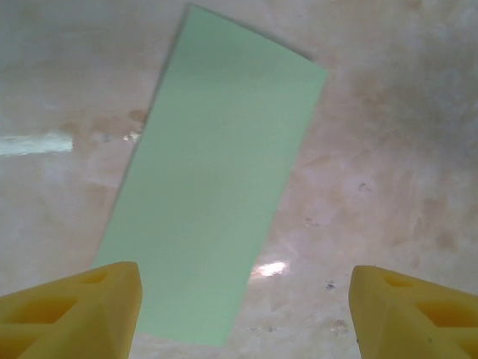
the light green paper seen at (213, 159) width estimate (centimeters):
10.1
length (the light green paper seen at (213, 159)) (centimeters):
20.2
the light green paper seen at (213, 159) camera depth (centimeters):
21.2
